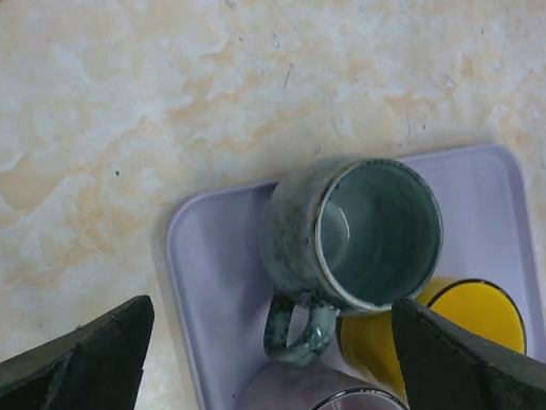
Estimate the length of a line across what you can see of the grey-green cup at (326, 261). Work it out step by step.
Real size ≈ 9.7 cm
Edge pixels: (264, 264), (438, 256)
Size in pixels = √((438 - 264)² + (264 - 256)²) = 174 px
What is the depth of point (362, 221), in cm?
27.3
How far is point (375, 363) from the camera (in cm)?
25.4
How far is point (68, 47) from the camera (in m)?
0.241
